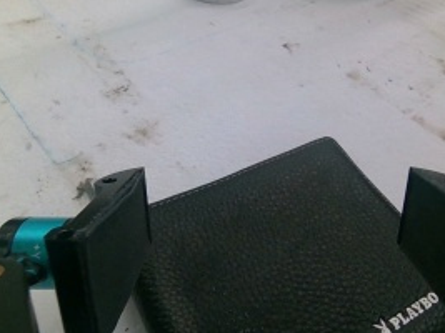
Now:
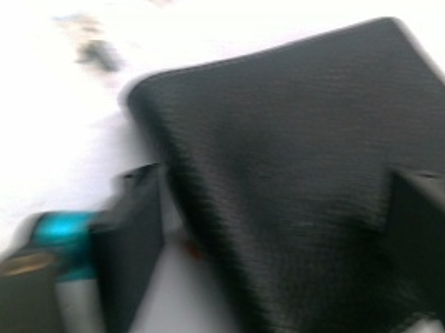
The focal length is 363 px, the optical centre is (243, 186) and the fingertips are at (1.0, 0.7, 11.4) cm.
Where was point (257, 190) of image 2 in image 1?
[205, 304]
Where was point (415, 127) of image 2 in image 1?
[345, 234]
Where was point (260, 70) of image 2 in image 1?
[211, 198]
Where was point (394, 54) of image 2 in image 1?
[326, 170]
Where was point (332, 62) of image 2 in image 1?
[272, 184]
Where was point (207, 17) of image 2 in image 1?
[180, 148]
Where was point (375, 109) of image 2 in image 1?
[309, 221]
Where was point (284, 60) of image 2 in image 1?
[231, 187]
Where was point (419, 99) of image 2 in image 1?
[348, 208]
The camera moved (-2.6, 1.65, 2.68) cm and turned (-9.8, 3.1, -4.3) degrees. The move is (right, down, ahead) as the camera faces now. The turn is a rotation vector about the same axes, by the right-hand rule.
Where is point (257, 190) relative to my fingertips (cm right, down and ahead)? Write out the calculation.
Match in image 1: (205, 304)
Lens distortion: small
Corrected for the turn = (205, 304) rotated by (9.8, -3.1, 4.3) degrees = (181, 235)
Disparity in x = 181 - 257 = -76 px
Pixels from centre = 181 - 243 = -62 px
Depth = (focal length · move right - pixels from centre · move ahead) / disparity = (363 · (-2.6) - (-62) · 2.68) / (-76) = (-943.8 - (-166.16)) / (-76) = -777.64 / (-76) = 10.2 cm
Right of the camera = (x - centre x) · depth / focal length = (257 - 243) · 10.2 / 363 = 0.4 cm
Down from the camera = (y - centre y) · depth / focal length = (190 - 186) · 10.2 / 363 = 0.1 cm
Offset = (right, down, depth) - fingertips = (0.4, 0.1, 10.2) - (1.0, 0.7, 11.4) = (-0.6, -0.6, -1.2) cm
Between the fingers? yes
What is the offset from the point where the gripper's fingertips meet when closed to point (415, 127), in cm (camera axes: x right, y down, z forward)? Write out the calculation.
Match in image 1: (345, 234)
Lens distortion: small
Corrected for the turn = (345, 234) rotated by (9.8, -3.1, 4.3) degrees = (322, 178)
Disparity in x = 322 - 415 = -93 px
Pixels from centre = 322 - 243 = 79 px
Depth = (focal length · move right - pixels from centre · move ahead) / disparity = (363 · (-2.6) - 79 · 2.68) / (-93) = (-943.8 - 211.72) / (-93) = -1155.52 / (-93) = 12.4 cm
Right of the camera = (x - centre x) · depth / focal length = (415 - 243) · 12.4 / 363 = 5.9 cm
Down from the camera = (y - centre y) · depth / focal length = (127 - 186) · 12.4 / 363 = -2.0 cm
Offset = (right, down, depth) - fingertips = (5.9, -2.0, 12.4) - (1.0, 0.7, 11.4) = (4.9, -2.7, 1.0) cm
Between the fingers? no
